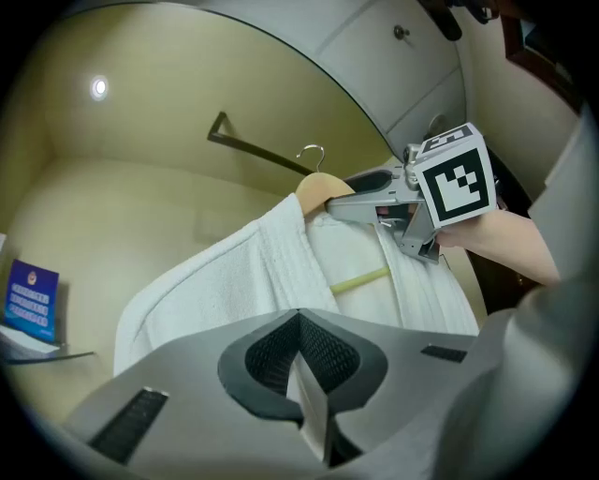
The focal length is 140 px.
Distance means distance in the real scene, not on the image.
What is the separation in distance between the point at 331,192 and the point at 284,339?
0.174 meters

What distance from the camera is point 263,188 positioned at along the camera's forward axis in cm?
69.3

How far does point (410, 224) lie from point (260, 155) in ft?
1.209

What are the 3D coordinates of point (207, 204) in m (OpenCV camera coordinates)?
(-0.341, -0.129, 0.475)

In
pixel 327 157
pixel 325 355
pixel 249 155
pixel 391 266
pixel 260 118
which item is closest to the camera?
pixel 325 355

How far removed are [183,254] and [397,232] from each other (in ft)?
1.635

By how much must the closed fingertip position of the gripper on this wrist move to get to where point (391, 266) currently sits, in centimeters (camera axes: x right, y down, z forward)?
(11.2, -1.8, 5.0)

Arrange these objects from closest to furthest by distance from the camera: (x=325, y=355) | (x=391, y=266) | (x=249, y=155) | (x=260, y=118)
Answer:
1. (x=325, y=355)
2. (x=391, y=266)
3. (x=260, y=118)
4. (x=249, y=155)

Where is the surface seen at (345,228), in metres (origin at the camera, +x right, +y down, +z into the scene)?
(0.063, -0.014, 0.178)

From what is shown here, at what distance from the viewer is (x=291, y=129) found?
46.6cm

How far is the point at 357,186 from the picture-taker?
0.204m

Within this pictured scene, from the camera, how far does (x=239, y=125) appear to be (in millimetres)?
399

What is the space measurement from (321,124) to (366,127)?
0.217 metres

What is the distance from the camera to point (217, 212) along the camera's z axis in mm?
488

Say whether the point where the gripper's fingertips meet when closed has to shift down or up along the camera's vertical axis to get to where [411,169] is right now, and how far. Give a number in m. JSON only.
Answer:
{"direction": "up", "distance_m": 0.125}

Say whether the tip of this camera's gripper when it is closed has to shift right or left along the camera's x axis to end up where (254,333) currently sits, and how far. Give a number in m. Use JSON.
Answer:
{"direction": "left", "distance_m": 0.033}

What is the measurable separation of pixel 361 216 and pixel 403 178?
0.065m

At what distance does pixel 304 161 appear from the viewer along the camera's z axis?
2.007 feet

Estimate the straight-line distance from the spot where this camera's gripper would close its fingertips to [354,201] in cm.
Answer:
12.1

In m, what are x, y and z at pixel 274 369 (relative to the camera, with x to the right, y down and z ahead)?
(-0.015, 0.084, 0.071)

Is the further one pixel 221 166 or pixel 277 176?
pixel 277 176

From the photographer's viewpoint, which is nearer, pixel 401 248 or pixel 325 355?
pixel 325 355

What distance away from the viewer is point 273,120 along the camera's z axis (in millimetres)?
418

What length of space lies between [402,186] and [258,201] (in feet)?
2.013

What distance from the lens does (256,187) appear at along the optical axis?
677 millimetres

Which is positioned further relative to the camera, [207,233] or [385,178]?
[207,233]

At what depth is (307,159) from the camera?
605 mm
